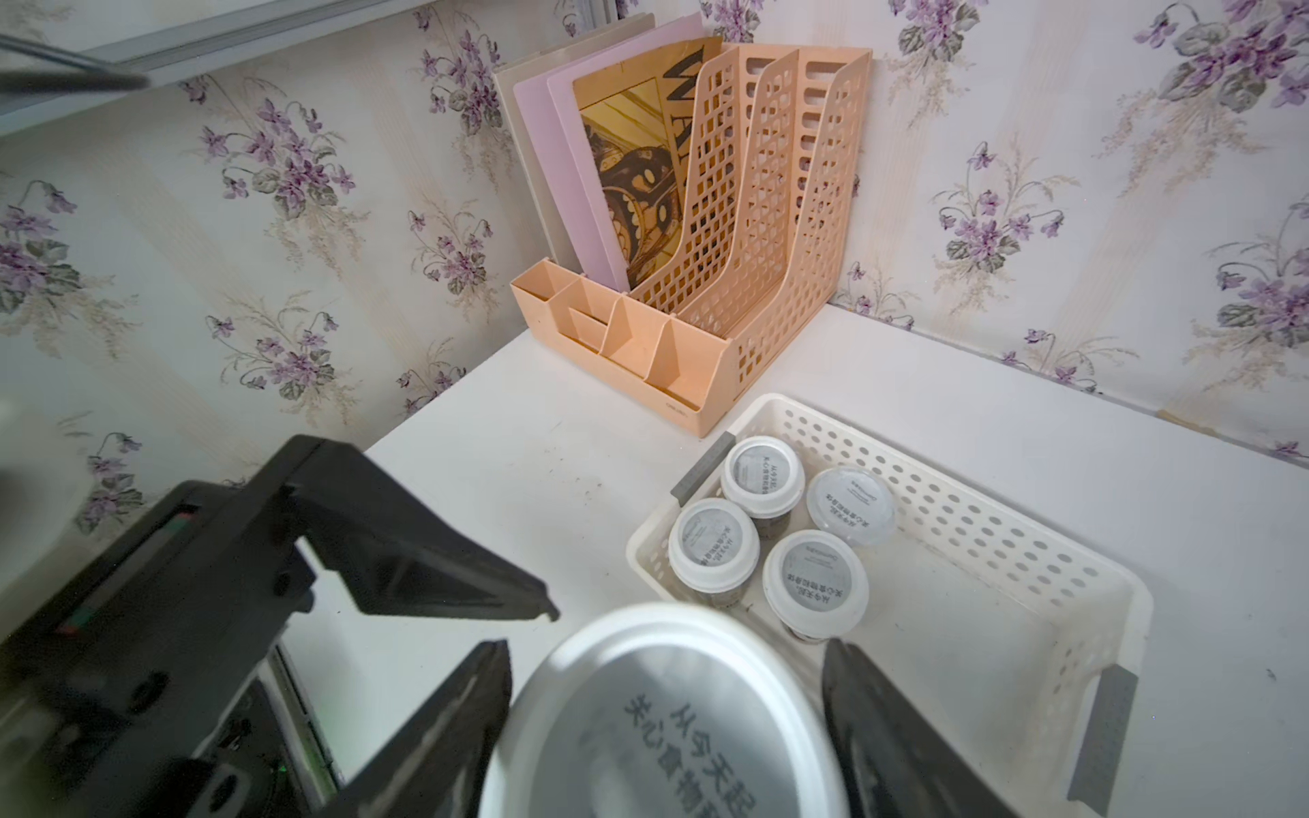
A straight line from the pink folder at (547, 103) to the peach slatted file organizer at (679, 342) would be 27.4 cm long.
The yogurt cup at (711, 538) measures 6.9 cm across.
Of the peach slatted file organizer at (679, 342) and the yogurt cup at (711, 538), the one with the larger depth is the peach slatted file organizer.
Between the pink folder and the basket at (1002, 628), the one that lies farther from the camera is the pink folder.
